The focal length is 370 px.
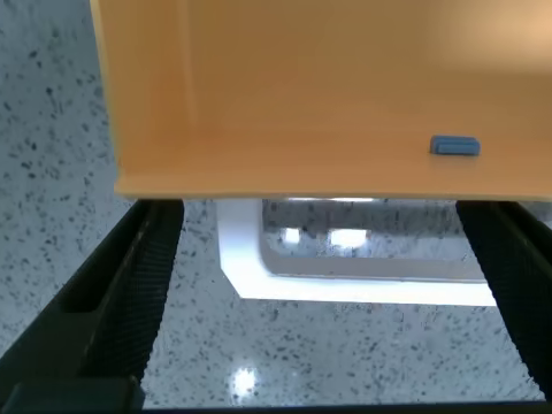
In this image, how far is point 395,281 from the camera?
0.535 ft

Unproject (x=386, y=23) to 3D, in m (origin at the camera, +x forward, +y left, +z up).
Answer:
(0.125, -0.038, 0.063)

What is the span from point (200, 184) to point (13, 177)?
4.98 inches

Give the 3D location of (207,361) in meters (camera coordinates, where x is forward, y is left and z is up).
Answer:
(0.209, 0.038, -0.086)

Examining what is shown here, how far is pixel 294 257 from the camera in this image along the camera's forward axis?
177 millimetres

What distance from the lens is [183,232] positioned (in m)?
0.18

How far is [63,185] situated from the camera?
170mm

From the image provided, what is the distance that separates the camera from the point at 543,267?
0.08m

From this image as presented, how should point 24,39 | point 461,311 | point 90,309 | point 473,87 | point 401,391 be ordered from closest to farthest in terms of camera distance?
point 90,309 < point 473,87 < point 24,39 < point 461,311 < point 401,391

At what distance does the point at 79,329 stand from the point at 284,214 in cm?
11.0

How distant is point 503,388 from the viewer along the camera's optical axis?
8.13 inches

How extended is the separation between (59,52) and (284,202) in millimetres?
108

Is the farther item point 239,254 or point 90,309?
point 239,254

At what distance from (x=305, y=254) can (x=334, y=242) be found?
0.050ft

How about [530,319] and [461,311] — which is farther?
[461,311]

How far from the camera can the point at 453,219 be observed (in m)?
0.17

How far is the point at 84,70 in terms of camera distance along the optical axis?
0.489 feet

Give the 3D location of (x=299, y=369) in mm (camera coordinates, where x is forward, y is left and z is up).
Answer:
(208, -14, -91)

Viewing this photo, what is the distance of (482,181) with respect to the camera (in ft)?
0.30

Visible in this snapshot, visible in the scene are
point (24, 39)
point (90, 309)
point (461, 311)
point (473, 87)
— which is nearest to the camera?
point (90, 309)

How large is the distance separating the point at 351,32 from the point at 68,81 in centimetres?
11.2

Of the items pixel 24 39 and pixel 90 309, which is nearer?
pixel 90 309

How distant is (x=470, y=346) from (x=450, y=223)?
7.8 cm
